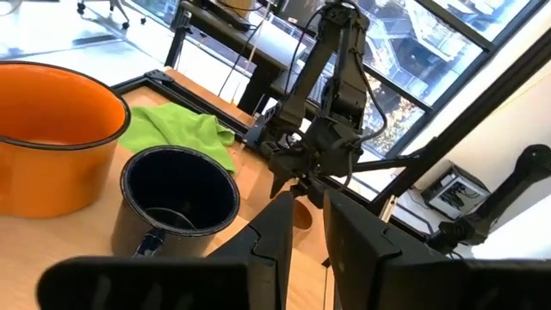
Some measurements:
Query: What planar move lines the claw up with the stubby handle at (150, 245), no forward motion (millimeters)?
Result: 107 mm left and 78 mm down
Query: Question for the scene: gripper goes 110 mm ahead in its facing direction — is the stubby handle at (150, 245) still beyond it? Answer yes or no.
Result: no
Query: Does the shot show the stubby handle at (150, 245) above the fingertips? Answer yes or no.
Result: no
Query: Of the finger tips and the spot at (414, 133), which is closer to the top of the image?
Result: the spot at (414, 133)
